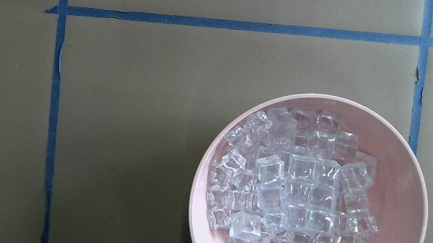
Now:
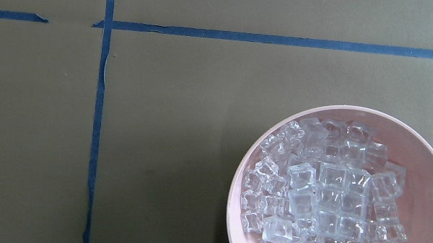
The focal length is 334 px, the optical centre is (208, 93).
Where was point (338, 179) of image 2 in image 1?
[307, 171]
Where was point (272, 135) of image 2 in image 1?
[239, 126]
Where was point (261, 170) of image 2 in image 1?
[228, 164]
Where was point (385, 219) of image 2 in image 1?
[356, 211]
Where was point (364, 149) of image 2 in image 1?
[334, 139]
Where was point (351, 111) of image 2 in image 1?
[320, 99]
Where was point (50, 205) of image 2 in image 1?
[5, 206]
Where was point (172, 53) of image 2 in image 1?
[134, 41]
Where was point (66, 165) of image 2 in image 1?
[20, 163]
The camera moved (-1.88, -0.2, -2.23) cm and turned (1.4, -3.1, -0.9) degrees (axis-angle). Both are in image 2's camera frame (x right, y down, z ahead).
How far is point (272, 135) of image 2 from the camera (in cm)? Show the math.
In image 1: (239, 126)
Lens distortion: small
Corrected for the turn = (239, 126) rotated by (-1.4, 3.1, 0.9) degrees = (257, 135)
Shift in x = 257 − 272 = -15 px
Pixels from centre = 257 − 208 = 49 px
Depth = (focal length × move right − pixels from centre × move ahead) ÷ shift = (334 × (-1.88) − 49 × (-2.23)) ÷ (-15) = (-627.92 − (-109.27)) ÷ (-15) = -518.65 ÷ (-15) = 34.6 cm
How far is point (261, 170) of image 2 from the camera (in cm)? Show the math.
In image 1: (228, 164)
Lens distortion: small
Corrected for the turn = (228, 164) rotated by (-1.4, 3.1, 0.9) degrees = (245, 173)
Shift in x = 245 − 261 = -16 px
Pixels from centre = 245 − 208 = 37 px
Depth = (focal length × move right − pixels from centre × move ahead) ÷ shift = (334 × (-1.88) − 37 × (-2.23)) ÷ (-16) = (-627.92 − (-82.51)) ÷ (-16) = -545.41 ÷ (-16) = 34.1 cm
